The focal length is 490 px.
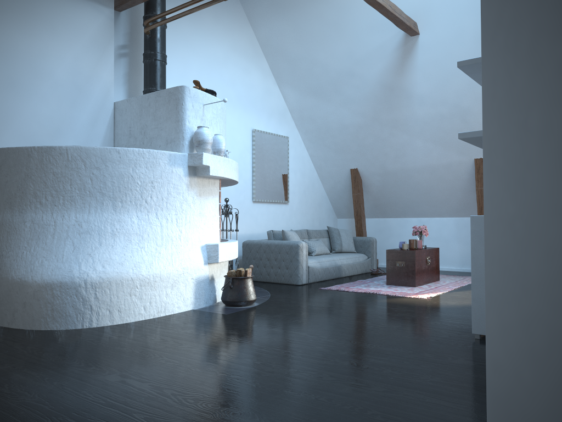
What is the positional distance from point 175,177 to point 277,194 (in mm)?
3693

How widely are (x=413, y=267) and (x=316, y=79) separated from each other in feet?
11.6

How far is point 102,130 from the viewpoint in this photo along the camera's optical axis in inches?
221

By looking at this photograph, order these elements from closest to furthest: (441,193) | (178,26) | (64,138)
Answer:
(64,138), (178,26), (441,193)

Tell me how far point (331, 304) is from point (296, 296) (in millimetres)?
660

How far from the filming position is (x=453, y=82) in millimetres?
7027

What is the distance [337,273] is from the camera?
757 centimetres

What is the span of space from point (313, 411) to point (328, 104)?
22.0 ft

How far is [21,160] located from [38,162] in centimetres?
18

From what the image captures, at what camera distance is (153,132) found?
5302 millimetres

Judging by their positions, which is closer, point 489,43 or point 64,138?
point 489,43

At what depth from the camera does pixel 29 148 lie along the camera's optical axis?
449cm

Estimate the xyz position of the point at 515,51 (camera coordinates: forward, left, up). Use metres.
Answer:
(1.54, -0.74, 0.50)

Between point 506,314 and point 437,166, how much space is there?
6852 mm

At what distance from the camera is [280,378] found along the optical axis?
274cm

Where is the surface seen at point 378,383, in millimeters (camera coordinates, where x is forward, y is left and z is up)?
(2647, -530, -936)

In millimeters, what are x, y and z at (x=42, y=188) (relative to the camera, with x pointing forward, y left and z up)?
(4468, 2189, 209)

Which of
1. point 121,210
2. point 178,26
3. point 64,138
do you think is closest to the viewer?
point 121,210

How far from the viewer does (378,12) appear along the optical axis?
688 centimetres

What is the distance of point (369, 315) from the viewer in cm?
456

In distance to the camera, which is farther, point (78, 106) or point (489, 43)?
point (78, 106)

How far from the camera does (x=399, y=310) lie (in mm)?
4809

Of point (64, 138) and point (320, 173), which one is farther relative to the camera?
point (320, 173)
